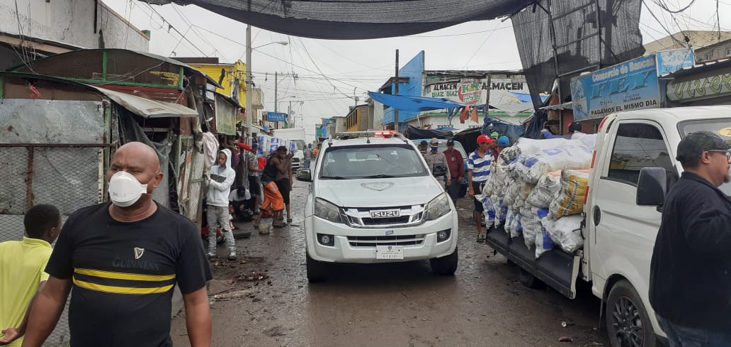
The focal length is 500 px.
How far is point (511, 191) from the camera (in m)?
6.043
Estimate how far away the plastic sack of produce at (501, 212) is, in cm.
670.3
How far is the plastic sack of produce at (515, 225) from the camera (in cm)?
596.1
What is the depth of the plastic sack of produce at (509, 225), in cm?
615.2
